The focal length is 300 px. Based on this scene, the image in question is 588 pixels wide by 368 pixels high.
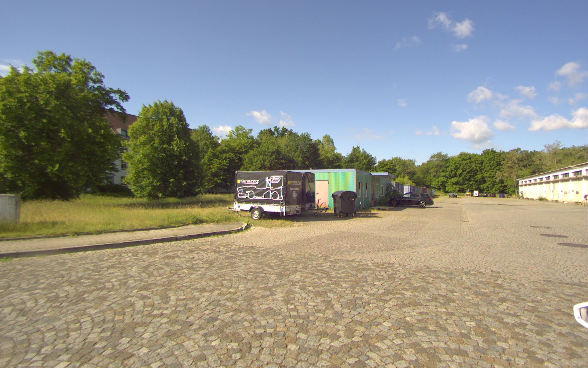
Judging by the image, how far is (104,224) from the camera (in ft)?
33.2

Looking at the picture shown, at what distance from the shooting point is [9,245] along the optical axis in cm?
775

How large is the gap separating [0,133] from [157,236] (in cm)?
1822

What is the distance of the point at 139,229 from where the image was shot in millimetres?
10098

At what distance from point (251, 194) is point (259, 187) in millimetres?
679

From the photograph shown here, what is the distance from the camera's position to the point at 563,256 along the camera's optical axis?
704 cm

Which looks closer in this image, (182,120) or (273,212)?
(273,212)

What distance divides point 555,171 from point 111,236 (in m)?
70.5

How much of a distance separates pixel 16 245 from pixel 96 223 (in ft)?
7.67

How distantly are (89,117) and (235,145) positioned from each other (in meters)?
47.9

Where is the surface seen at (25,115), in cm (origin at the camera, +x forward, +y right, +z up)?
(1992, -1788, 452)

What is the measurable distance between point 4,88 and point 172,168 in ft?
60.5

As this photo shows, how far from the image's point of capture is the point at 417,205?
2680cm

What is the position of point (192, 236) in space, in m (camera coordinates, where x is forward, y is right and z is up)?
(9.84, -3.39, -1.59)

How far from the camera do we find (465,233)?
10918mm

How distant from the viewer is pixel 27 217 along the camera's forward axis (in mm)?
11511

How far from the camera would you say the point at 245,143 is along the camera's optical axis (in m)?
74.7

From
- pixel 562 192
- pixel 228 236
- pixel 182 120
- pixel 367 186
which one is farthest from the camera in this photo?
pixel 562 192

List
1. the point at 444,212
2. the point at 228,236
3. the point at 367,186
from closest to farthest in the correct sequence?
the point at 228,236 → the point at 444,212 → the point at 367,186

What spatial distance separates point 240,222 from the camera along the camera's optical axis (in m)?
12.1

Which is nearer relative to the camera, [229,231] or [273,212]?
[229,231]

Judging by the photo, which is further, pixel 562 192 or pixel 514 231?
pixel 562 192

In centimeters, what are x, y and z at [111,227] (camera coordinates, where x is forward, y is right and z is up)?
(994, -609, -131)
